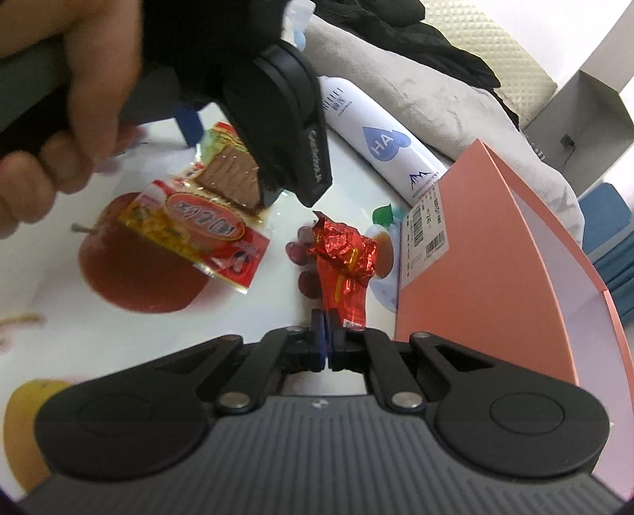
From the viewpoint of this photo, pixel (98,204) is 6.1 in away.
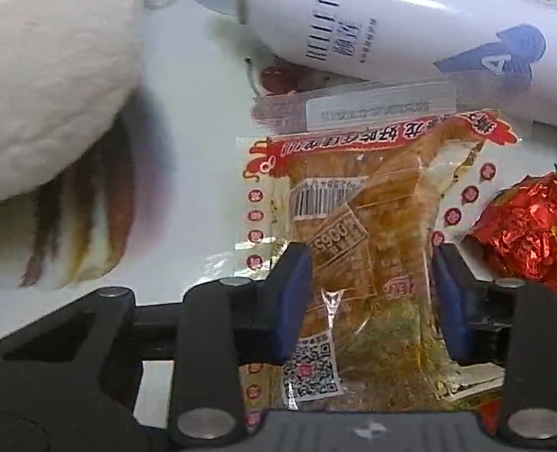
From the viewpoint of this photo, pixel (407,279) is 6.1 in away.
